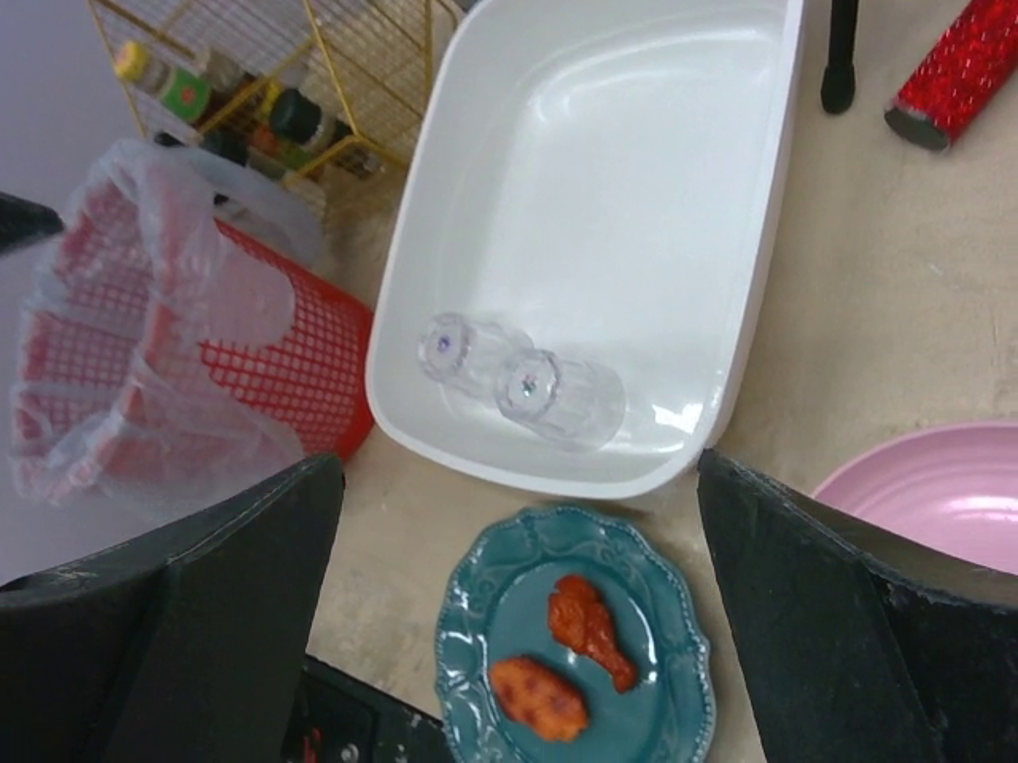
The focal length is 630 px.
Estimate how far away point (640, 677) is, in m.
0.367
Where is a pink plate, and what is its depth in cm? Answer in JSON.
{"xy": [939, 485], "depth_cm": 30.5}
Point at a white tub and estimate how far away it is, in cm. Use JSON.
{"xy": [592, 202], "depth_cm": 46.8}
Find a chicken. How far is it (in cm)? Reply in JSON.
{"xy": [581, 623], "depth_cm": 37.2}
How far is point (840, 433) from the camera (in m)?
0.338
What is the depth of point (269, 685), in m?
0.108
